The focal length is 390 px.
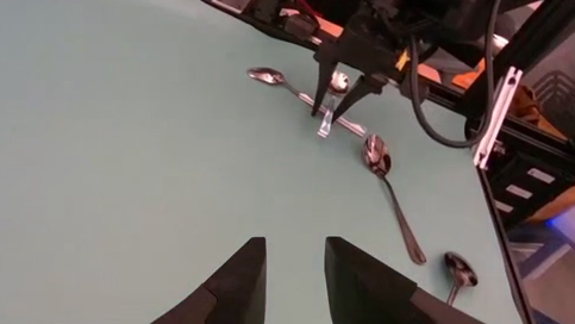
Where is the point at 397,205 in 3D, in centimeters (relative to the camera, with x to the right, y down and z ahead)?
(12.2, 4.9, 44.1)

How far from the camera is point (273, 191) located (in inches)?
15.10

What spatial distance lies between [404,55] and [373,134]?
10.9 centimetres

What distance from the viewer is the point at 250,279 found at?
0.075m

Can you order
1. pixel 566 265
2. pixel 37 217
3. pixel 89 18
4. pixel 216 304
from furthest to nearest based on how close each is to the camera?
pixel 566 265, pixel 89 18, pixel 37 217, pixel 216 304

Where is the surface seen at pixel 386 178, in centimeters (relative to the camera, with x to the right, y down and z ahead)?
(11.8, 2.0, 47.3)

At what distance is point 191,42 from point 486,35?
346mm

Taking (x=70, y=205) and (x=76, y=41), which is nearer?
(x=70, y=205)

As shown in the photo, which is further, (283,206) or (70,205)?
(283,206)

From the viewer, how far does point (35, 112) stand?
0.335m

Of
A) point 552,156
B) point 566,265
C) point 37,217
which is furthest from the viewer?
point 566,265

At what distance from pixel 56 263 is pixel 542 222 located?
0.887 metres

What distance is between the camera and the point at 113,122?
0.365 m

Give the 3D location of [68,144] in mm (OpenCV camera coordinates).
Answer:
(-193, -15, 326)

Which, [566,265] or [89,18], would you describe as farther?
[566,265]

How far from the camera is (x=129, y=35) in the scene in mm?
473

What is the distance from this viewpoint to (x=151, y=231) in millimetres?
300

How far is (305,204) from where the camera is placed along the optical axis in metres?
0.389

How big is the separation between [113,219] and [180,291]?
0.079m

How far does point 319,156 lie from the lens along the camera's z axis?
1.481 ft

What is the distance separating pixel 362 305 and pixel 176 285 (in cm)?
23.2

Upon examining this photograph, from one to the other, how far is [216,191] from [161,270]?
0.319ft

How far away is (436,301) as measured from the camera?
70mm
